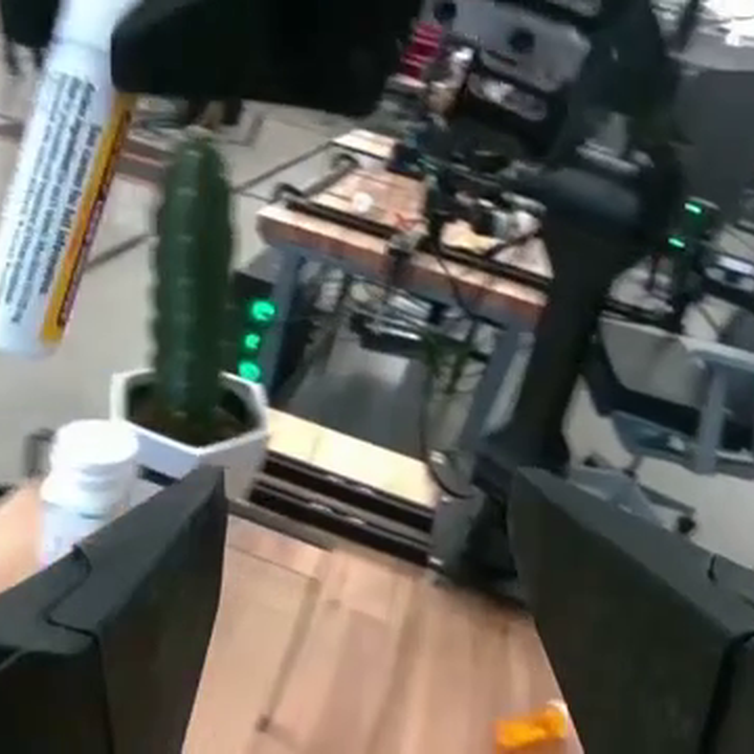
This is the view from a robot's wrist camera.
**Question:** Could you tell me how far to the left or right the slim white tube-shaped bottle at (68, 202) is from the fingers? Round it. Tell me briefly.
**Answer:** 7 centimeters to the left to line up with the slim white tube-shaped bottle at (68, 202).

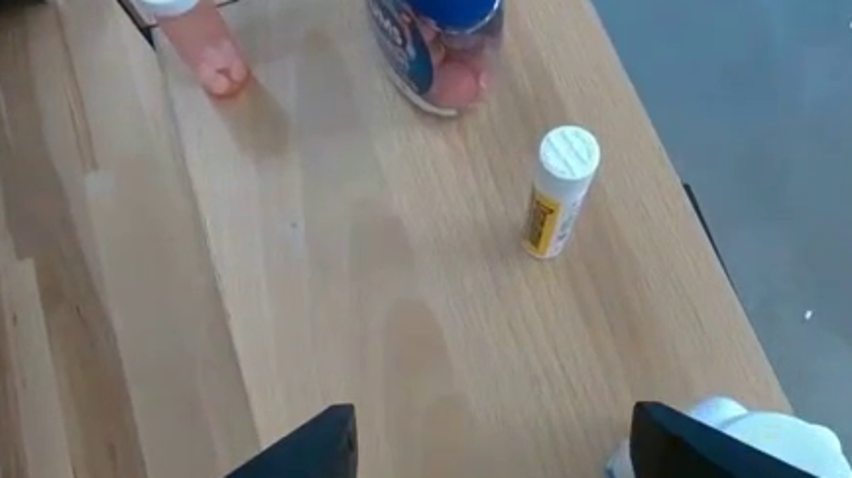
**Question:** Could you tell me how far to the left or right the pinkish bottle at (187, 6) is from the fingers? Round it. Tell me briefly.
**Answer:** 10 centimeters to the left to line up with the pinkish bottle at (187, 6).

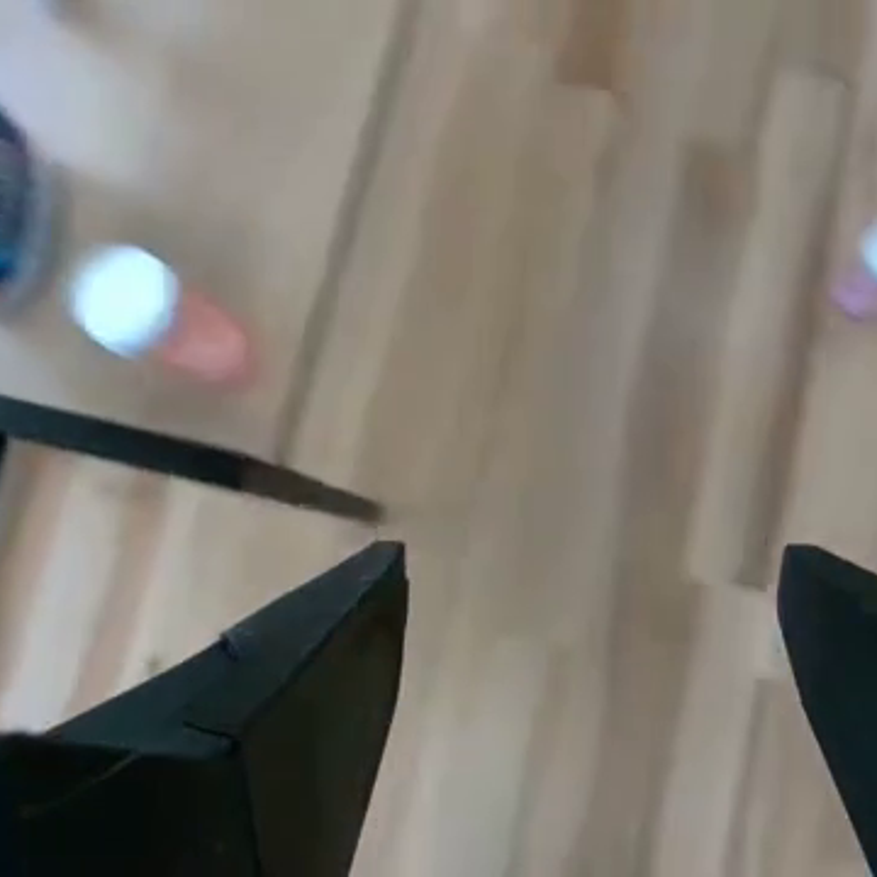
**Question:** Could you tell me how far to the left or right the white cap at (125, 293) is from the fingers? Round it. Tell me briefly.
**Answer:** 12 centimeters to the left to line up with the white cap at (125, 293).

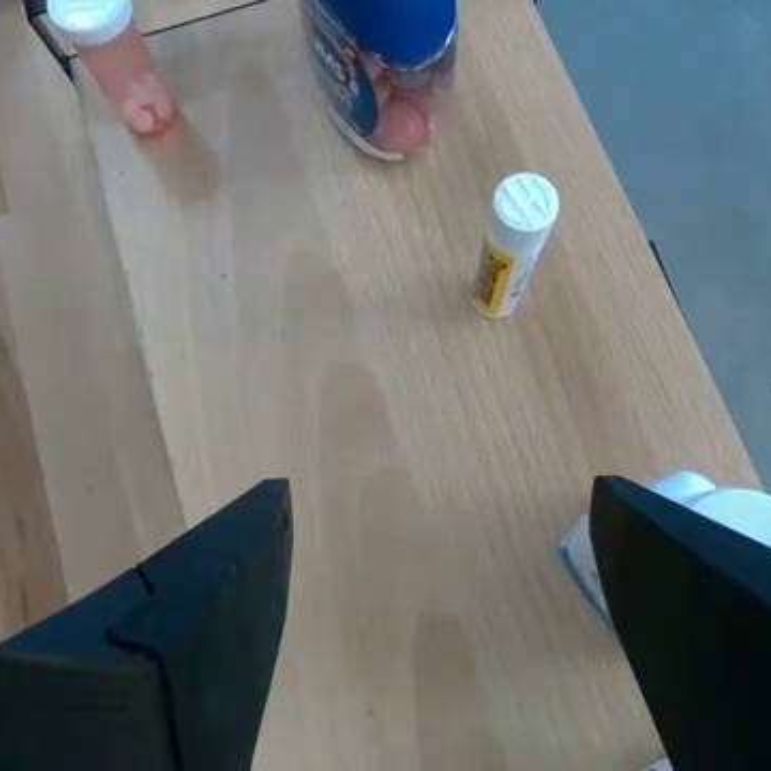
**Question:** Could you tell me how far to the left or right the pinkish bottle at (112, 67) is from the fingers? Round it. Tell me briefly.
**Answer:** 11 centimeters to the left to line up with the pinkish bottle at (112, 67).

